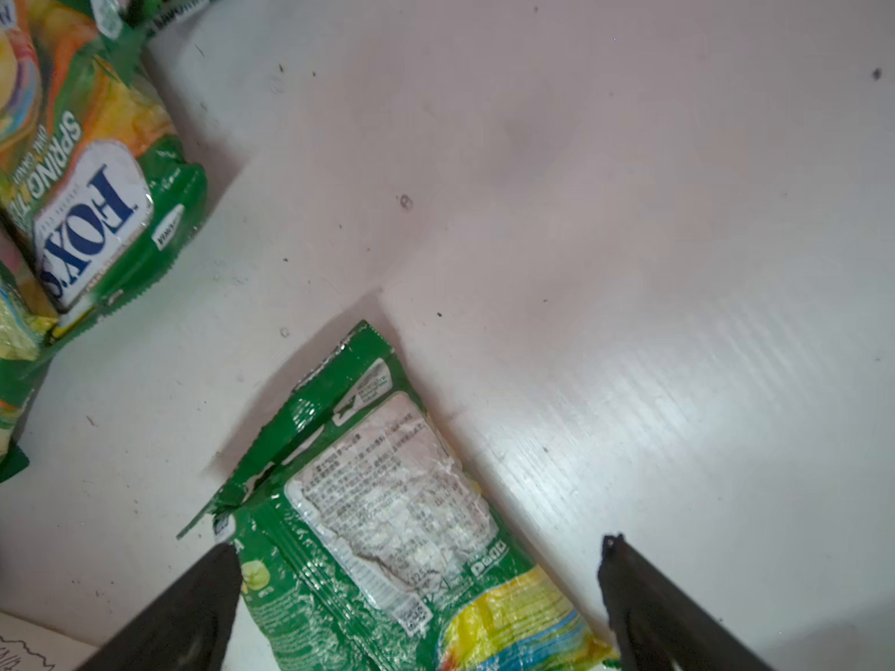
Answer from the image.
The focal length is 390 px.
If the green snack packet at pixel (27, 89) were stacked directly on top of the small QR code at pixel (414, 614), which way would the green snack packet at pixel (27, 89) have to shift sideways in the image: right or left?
Right.
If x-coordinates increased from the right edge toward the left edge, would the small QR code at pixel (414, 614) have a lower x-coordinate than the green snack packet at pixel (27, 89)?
Yes.
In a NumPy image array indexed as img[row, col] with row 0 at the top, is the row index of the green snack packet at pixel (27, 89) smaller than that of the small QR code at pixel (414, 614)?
Yes.
